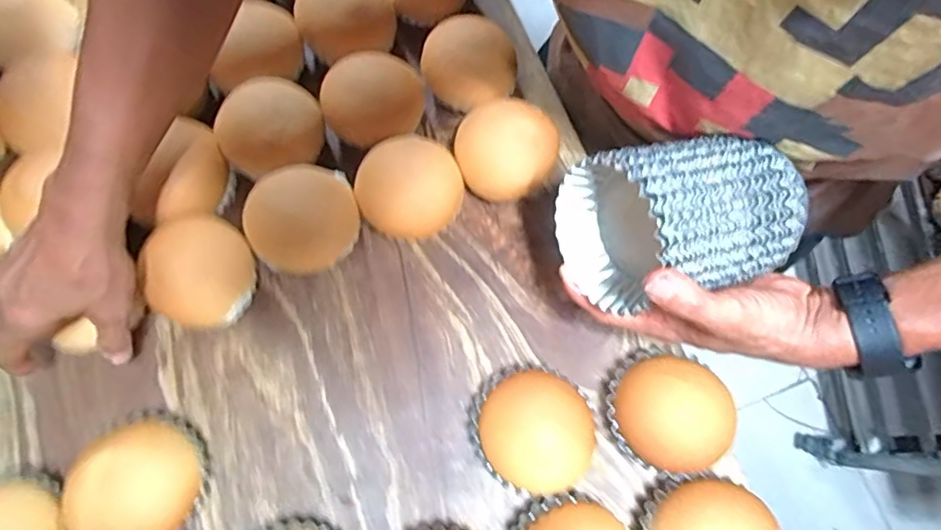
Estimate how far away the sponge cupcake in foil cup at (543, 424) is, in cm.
44.2
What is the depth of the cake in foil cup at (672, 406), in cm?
44.3
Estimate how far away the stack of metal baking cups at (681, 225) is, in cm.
37.2
